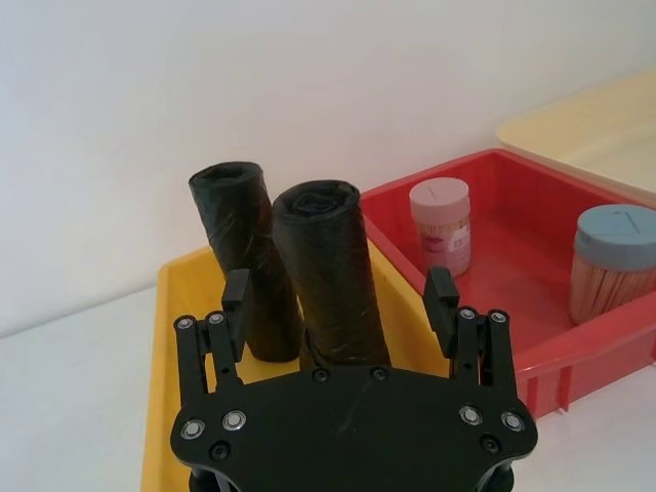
Operator: How distant is the garbage bag at [325, 272] from the spot at pixel [224, 440]?
Robot: 0.106 m
Operator: How distant is the spot at pixel [417, 96] from the spot at pixel [56, 309]?
Robot: 0.461 m
Operator: How distant is the spot at pixel [175, 309] from the spot at pixel [44, 317]?
Robot: 0.193 m
Operator: How distant is the spot at pixel [360, 346] from the spot at pixel [436, 291]?
Robot: 0.079 m
Operator: What's the range from the camera to the spot at pixel [436, 291]?
Robot: 0.163 m
Operator: Give the range difference of the spot at pixel [175, 309] relative to the spot at pixel [360, 346].
Robot: 0.108 m
Operator: Under 0.14 m from the camera, the garbage bag at [325, 272]? Yes or no?
Robot: no
Operator: For this image, determine the depth of the spot at pixel [224, 440].
Robot: 0.102 m
